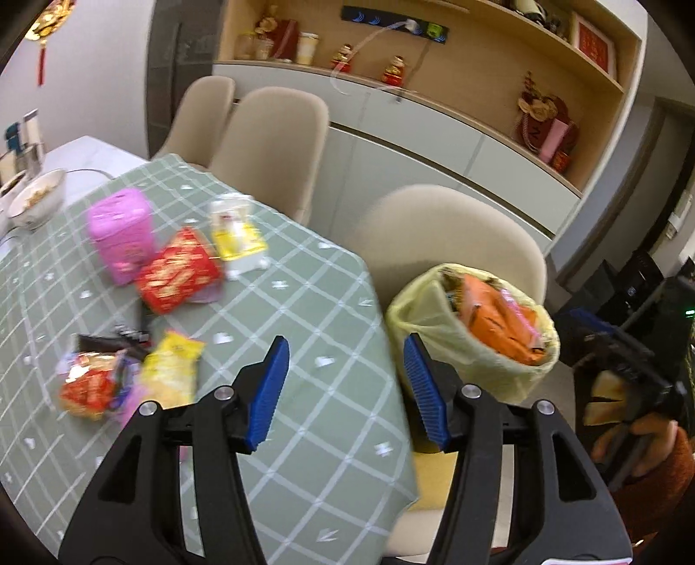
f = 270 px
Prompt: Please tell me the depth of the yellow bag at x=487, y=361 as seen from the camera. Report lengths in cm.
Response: 23.9 cm

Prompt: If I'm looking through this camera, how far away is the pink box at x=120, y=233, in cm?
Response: 20.3 cm

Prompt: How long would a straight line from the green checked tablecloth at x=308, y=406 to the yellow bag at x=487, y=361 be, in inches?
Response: 7.3 in

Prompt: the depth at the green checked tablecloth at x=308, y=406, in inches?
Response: 8.9 in

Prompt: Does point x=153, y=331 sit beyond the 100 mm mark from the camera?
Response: yes

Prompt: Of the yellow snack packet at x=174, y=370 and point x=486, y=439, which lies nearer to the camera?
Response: point x=486, y=439

